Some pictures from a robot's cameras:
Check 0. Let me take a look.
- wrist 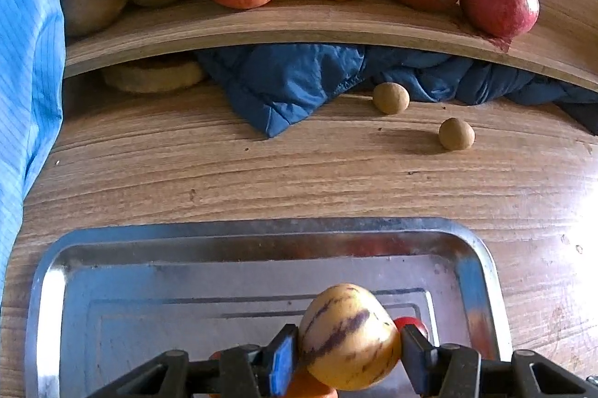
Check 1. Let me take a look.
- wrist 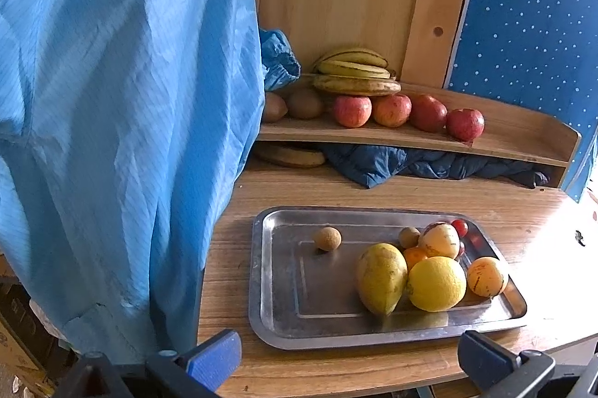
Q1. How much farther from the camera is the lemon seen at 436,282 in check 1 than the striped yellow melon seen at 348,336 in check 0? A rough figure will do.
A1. 7 in

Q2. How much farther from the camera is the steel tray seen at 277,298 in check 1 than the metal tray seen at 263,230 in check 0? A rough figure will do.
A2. 5 in

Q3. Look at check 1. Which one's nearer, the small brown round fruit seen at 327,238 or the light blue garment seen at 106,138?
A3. the light blue garment

